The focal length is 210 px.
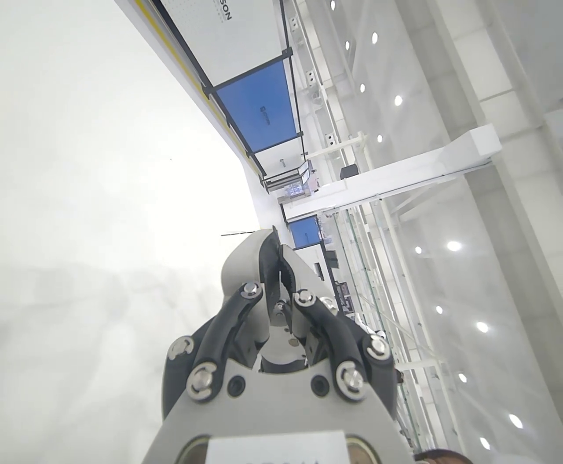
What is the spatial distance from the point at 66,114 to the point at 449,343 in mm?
5611

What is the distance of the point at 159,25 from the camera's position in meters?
1.499

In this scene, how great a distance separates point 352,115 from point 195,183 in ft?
20.236

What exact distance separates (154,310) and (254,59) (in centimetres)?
252.9

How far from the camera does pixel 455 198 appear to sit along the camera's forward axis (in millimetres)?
3312

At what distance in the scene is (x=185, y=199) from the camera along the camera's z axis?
1.051 ft

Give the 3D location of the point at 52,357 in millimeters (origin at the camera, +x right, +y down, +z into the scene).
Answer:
(-147, 72, 124)

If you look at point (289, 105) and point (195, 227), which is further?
point (289, 105)

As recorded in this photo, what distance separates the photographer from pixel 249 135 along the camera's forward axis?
113.59 inches

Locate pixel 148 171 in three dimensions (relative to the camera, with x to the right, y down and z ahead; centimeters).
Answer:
(-17.0, -9.6, 25.5)

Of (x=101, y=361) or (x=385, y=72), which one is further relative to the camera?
(x=385, y=72)

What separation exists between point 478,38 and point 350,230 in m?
3.777

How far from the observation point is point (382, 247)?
204.22 inches

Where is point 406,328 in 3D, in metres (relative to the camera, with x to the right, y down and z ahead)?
(3.163, 2.066, 4.905)

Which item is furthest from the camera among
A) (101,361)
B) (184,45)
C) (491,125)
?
(491,125)

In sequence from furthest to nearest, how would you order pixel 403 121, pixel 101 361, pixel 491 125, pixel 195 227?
1. pixel 403 121
2. pixel 491 125
3. pixel 195 227
4. pixel 101 361

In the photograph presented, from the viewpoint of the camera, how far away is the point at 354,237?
5284mm

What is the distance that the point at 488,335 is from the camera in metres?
3.079

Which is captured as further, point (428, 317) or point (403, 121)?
point (428, 317)

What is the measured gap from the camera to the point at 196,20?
1.516m

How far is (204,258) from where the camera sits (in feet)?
1.073

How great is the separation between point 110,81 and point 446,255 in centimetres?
476.1

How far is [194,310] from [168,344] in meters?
0.057
